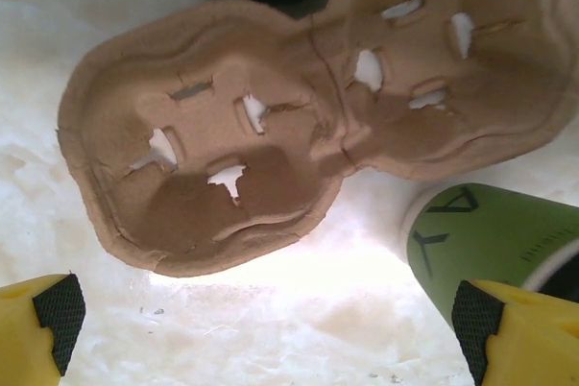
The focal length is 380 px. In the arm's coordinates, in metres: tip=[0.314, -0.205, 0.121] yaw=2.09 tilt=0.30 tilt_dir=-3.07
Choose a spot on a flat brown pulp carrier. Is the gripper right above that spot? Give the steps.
Flat brown pulp carrier: pixel (204, 176)
Spot straight below the gripper: (245, 206)
Gap right in the image ≈ -0.018 m
Gap up in the image ≈ 0.006 m
Image right, in the arm's axes = (cos(yaw), sin(yaw)) = (cos(2.09), sin(2.09)) = (-0.496, 0.868)
Image up, in the arm's axes = (-sin(yaw), cos(yaw)) = (-0.868, -0.496)
Move = gap right * image right + gap up * image up = -0.018 * (-0.496, 0.868) + 0.006 * (-0.868, -0.496) = (0.004, -0.019) m
New position = tip + move = (0.314, -0.205) + (0.004, -0.019) = (0.318, -0.224) m
Length of the move = sqrt(0.004^2 + (-0.019)^2) = 0.019 m
Lined up (within 0.02 m)? 0.019 < 0.02, so yes
